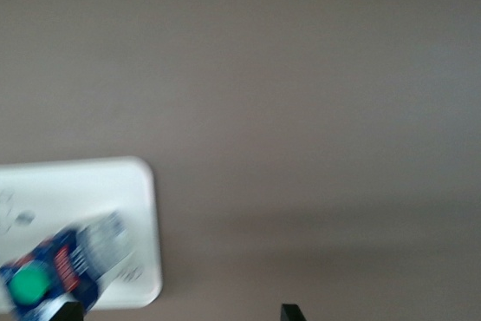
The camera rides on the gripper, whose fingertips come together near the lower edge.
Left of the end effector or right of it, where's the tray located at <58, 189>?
left
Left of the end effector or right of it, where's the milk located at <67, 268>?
left
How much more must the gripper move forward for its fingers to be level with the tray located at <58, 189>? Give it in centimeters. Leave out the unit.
35.1
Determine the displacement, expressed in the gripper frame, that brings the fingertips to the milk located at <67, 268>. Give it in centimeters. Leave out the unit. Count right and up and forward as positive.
[-13.0, -4.0, 17.3]
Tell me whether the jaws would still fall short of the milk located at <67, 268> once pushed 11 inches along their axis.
no
